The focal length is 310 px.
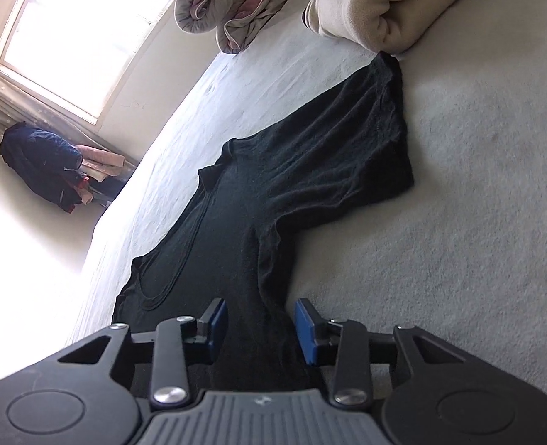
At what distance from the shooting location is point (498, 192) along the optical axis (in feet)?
0.33

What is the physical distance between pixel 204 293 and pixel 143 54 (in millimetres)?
2422

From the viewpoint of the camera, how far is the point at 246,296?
0.637ft

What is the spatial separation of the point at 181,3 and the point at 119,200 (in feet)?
3.55

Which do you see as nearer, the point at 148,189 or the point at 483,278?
the point at 483,278

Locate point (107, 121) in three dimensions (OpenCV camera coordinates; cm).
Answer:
(-141.3, -87.8, 227.2)

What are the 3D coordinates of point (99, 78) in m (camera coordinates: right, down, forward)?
(-1.465, -1.244, 2.127)

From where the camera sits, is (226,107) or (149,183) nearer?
(226,107)

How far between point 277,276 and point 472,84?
0.515 ft

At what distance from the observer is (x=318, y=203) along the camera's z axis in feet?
0.59

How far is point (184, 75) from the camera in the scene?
214.9 centimetres

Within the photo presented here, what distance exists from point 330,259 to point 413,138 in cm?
8.0

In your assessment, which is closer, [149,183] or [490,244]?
[490,244]

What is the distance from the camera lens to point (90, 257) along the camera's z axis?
4.556 ft

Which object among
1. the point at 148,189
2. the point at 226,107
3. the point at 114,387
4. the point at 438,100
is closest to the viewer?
the point at 114,387

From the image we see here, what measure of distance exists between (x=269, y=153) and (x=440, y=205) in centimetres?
17.3

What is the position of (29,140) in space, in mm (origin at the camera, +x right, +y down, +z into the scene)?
(-1989, -698, 1878)

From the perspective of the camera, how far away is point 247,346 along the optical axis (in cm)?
17.0

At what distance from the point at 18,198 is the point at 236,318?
275.1 centimetres

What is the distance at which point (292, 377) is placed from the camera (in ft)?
0.42

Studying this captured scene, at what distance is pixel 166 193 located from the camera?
1.871ft

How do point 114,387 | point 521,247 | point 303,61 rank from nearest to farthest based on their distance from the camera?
point 114,387 < point 521,247 < point 303,61

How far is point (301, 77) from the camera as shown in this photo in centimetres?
31.1
